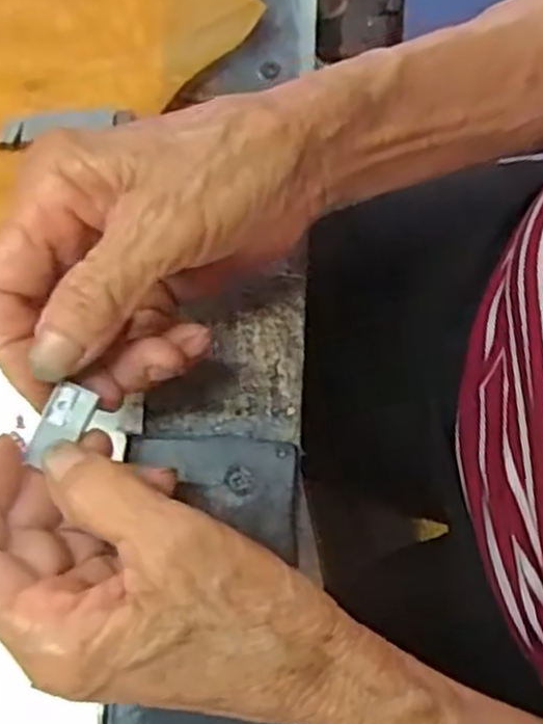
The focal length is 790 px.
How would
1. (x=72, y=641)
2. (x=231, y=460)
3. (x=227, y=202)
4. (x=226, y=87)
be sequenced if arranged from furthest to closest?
(x=226, y=87)
(x=231, y=460)
(x=227, y=202)
(x=72, y=641)

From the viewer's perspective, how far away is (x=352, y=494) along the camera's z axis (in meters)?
0.46

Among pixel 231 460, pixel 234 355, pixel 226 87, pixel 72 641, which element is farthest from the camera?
pixel 226 87

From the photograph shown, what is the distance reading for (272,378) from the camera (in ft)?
0.95

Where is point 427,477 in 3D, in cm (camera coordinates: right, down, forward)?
(9.2, 6.9, 46.2)

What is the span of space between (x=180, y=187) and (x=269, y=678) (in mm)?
132

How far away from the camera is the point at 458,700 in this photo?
0.21 m

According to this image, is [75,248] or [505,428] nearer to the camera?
[75,248]

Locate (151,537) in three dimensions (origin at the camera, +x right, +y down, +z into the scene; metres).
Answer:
(-0.030, 0.044, 0.191)

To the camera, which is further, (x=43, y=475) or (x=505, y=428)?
(x=505, y=428)

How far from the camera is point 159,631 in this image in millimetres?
186

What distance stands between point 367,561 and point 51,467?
26.6 cm

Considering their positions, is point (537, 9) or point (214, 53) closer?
point (537, 9)

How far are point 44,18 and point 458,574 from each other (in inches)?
13.38

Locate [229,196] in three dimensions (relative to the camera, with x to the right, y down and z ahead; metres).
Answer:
(-0.012, -0.044, 0.224)

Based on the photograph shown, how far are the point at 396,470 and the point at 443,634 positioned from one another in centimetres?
9.9

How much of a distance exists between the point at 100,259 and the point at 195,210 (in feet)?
0.10

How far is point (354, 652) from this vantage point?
0.20 meters

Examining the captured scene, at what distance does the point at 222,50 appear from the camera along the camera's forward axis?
1.051 feet

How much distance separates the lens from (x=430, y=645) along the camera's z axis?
413mm

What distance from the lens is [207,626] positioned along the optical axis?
0.614 ft

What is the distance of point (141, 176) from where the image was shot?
22.4 centimetres

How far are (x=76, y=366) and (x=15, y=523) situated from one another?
1.94 inches
